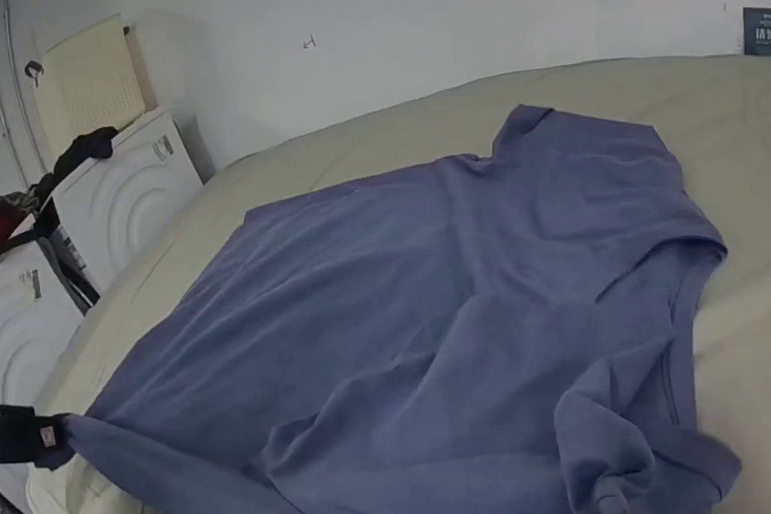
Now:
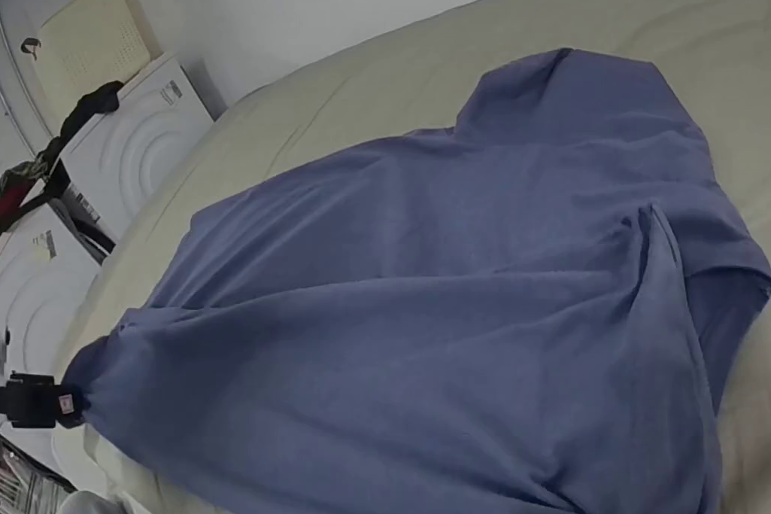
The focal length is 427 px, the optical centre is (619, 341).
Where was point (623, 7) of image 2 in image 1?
[605, 99]
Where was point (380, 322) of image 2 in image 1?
[385, 421]
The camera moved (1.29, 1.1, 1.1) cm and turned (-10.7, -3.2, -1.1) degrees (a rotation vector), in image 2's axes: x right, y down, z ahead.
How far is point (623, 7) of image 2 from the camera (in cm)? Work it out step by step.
Match in image 1: (605, 99)
Lens distortion: too large to triangulate
Depth ~ 49.6 cm
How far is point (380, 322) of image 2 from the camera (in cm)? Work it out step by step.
Match in image 1: (385, 421)
Lens distortion: too large to triangulate
Depth ~ 20.6 cm
